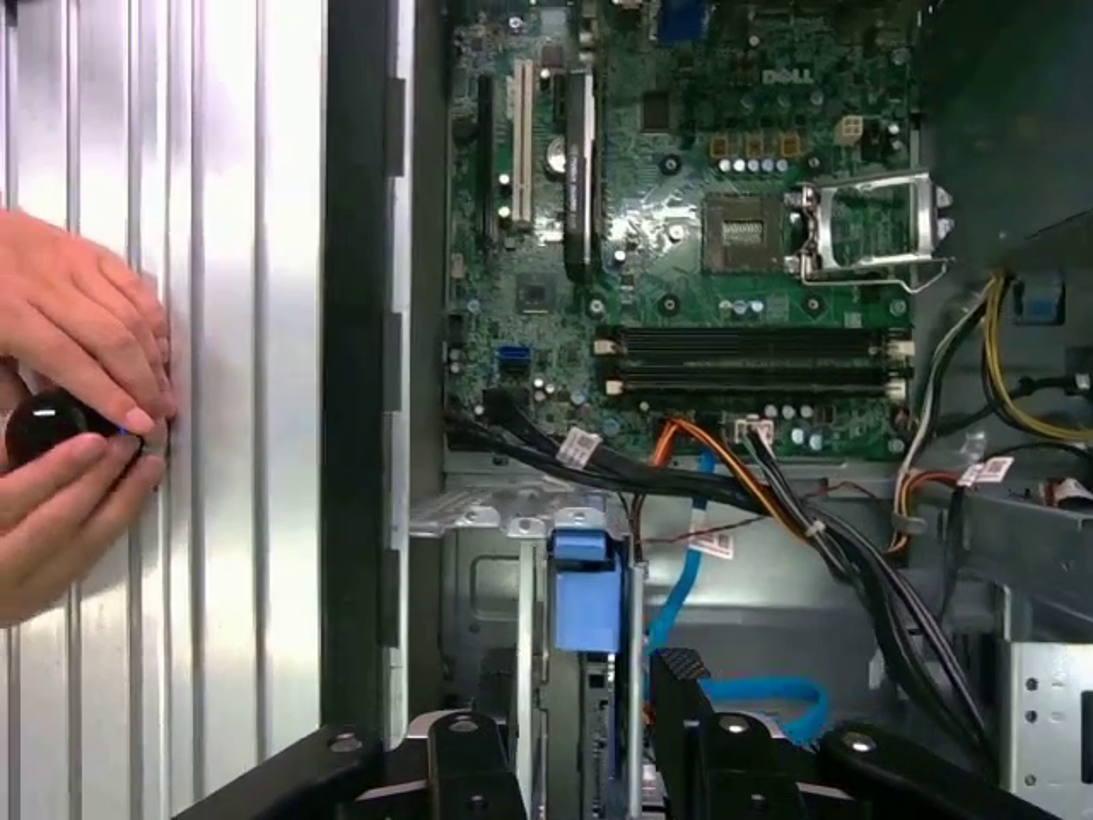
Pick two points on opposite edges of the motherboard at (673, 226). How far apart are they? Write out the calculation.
Real span ~ 23.8 cm
Endpoints: (450, 222), (915, 231)
Span in the image = sqrt((915 - 450)**2 + (231 - 222)**2) = 465 px
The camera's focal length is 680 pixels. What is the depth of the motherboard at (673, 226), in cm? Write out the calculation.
Depth = focal length * real span / span in the image = 680 * 23.8 / 465 = 34.8 cm
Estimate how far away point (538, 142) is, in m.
0.36
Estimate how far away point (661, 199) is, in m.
0.36
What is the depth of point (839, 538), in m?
0.30
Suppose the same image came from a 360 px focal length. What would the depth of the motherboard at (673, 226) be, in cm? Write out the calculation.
Depth = focal length * real span / span in the image = 360 * 23.8 / 465 = 18.4 cm
